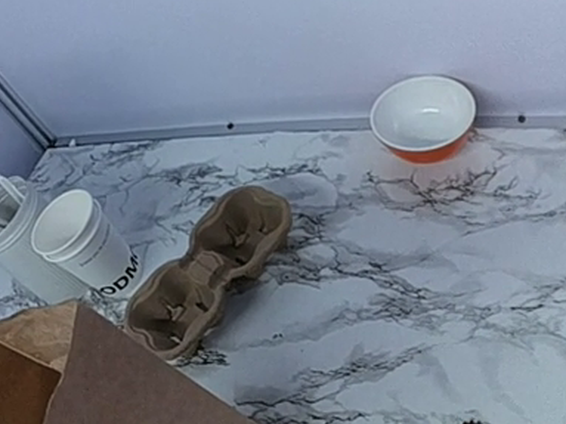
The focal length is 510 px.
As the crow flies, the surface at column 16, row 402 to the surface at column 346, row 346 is 30.1 cm.
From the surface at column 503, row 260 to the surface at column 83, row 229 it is 42.6 cm.
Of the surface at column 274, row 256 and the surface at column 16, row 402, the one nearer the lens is the surface at column 16, row 402.
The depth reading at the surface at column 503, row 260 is 45.8 cm.
